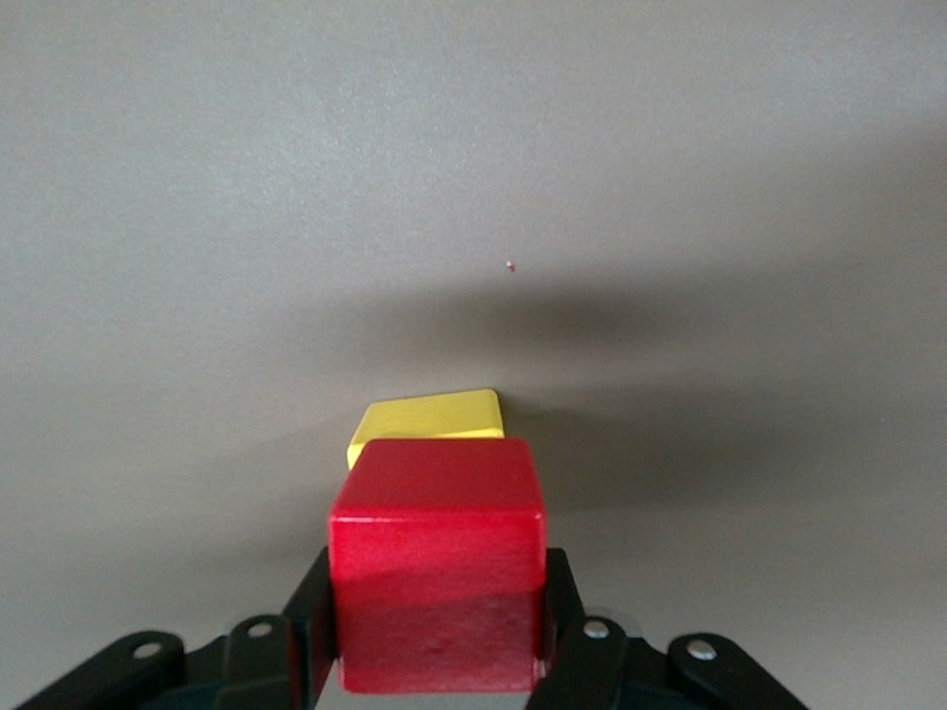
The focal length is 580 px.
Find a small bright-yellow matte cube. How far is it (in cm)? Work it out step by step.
Location: (431, 419)
Edges: (351, 438), (500, 406)
Size in pixels = √((500 − 351)² + (438 − 406)²) = 152 px
Physical size ≈ 5.2 cm
Depth = focal length × physical size / size in pixels = 580 × 5.2 / 152 = 19.8 cm
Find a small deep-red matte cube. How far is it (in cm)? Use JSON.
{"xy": [437, 562], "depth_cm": 13.3}
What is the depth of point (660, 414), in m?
0.224
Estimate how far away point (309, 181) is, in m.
0.201
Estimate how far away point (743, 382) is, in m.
0.222
